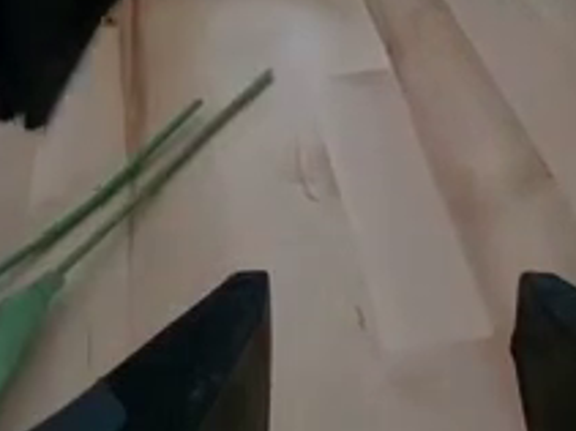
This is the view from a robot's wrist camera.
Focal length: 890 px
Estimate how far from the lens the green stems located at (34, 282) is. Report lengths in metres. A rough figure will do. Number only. 0.37
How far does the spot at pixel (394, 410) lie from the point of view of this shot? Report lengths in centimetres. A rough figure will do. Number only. 30
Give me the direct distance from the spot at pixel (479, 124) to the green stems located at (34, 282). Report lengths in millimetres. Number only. 212
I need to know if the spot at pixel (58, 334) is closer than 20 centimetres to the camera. no
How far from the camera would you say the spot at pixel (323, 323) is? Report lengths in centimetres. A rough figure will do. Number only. 33
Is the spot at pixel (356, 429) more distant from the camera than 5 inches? yes
